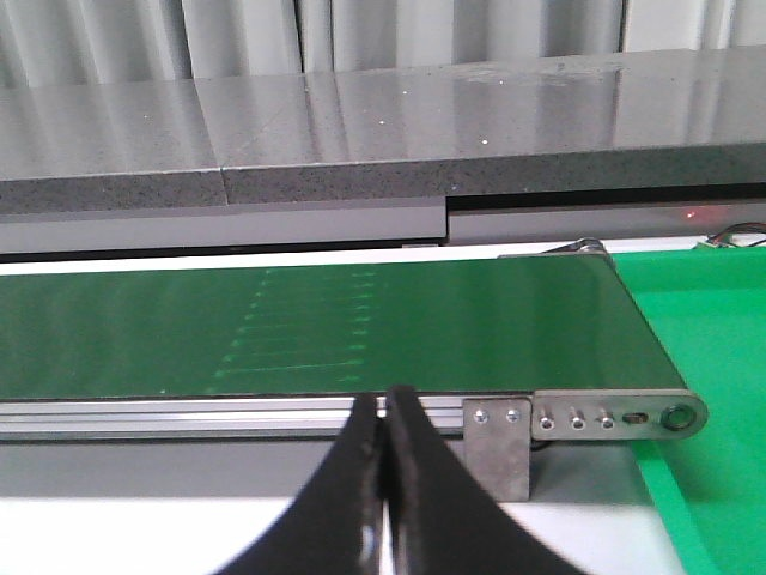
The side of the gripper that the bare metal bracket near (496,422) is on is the right.
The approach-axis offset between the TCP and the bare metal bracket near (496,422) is 6.1 inches.
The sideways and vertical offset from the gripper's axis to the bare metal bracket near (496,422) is 2.2 inches right and 4.1 inches down.
